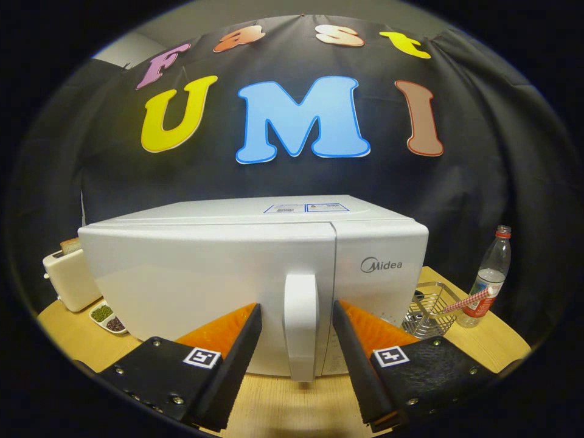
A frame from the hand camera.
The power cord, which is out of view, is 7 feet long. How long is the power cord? 7 feet
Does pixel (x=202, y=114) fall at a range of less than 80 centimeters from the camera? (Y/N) Y
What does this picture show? A two-fingered gripper reaches for the handle of a white microwave on a wooden table, with colourful letters on a black curtain behind it.
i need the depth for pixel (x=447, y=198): 45.5 centimeters
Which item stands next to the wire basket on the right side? A clear plastic bottle with a red cap stands next to the wire basket.
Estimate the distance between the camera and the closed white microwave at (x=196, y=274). 12.6 centimeters
